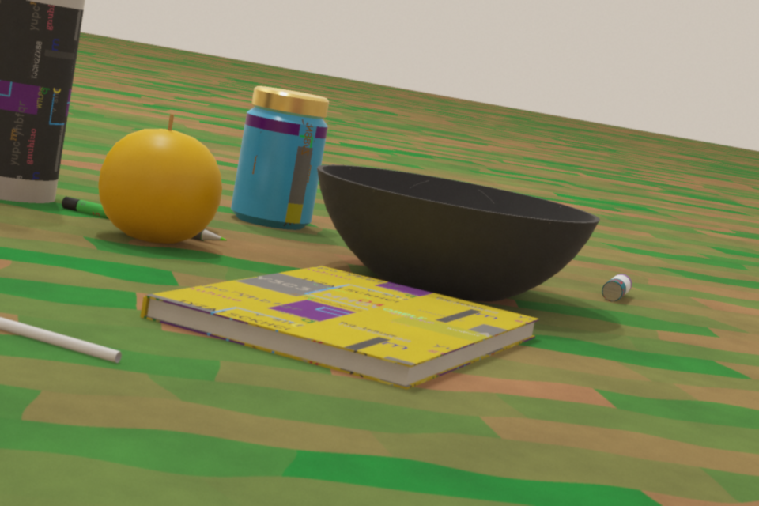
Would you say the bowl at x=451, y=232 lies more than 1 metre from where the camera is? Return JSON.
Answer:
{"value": false}
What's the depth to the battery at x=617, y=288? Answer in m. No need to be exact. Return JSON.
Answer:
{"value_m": 1.01}
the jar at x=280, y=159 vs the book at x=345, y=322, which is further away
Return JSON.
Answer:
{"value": "jar"}
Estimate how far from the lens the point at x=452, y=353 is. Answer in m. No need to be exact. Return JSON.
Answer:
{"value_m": 0.69}
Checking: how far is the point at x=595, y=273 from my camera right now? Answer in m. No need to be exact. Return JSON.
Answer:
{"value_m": 1.15}
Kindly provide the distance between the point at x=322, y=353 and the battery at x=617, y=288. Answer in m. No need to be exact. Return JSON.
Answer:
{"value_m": 0.40}
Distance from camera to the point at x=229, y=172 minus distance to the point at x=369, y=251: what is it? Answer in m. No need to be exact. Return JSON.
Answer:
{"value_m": 0.51}
